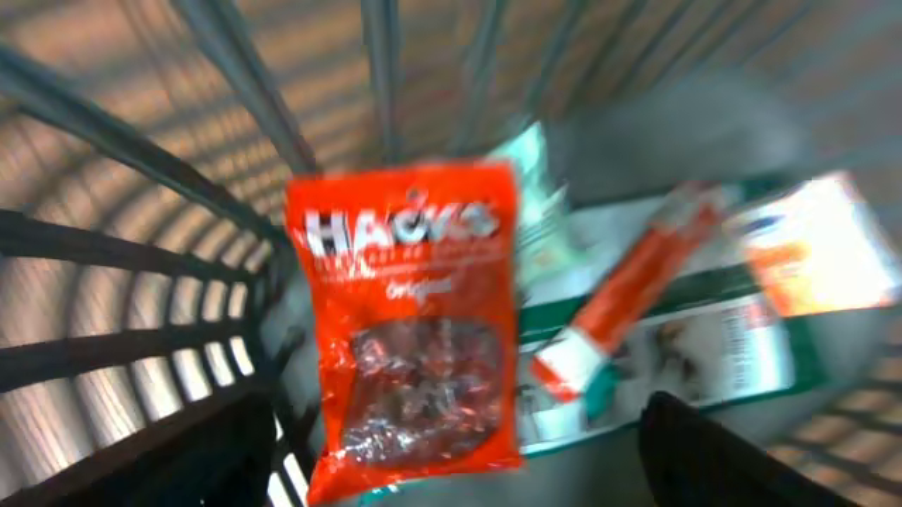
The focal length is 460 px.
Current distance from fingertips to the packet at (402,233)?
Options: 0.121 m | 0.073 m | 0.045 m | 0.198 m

0.121 m

